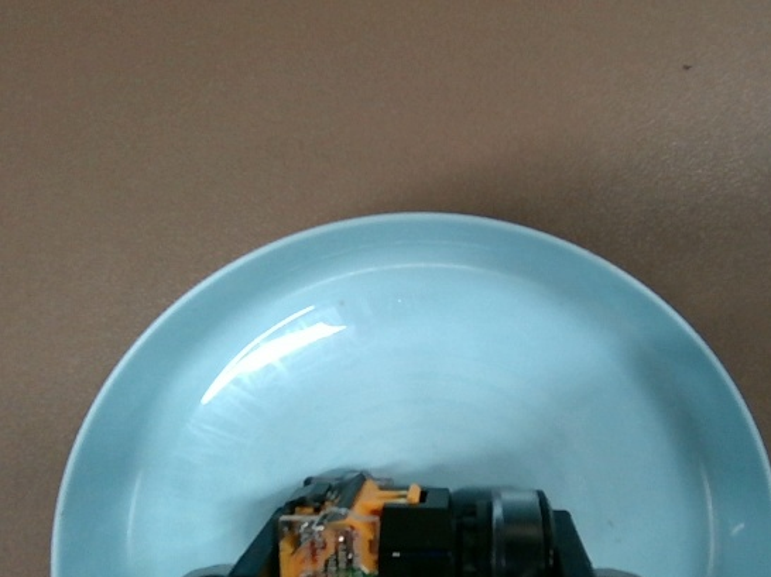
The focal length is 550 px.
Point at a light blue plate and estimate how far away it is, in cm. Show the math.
Pixel: (431, 349)
Opposite edges: (93, 406), (750, 419)
Size in pixels = √((750 − 93)² + (419 − 406)²) = 657 px
Actual size ≈ 16.2 cm
Depth = focal length × actual size ÷ size in pixels = 550 × 16.2 ÷ 657 = 13.6 cm
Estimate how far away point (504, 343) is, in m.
0.146
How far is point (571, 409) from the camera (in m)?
0.149
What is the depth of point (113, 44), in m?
0.142
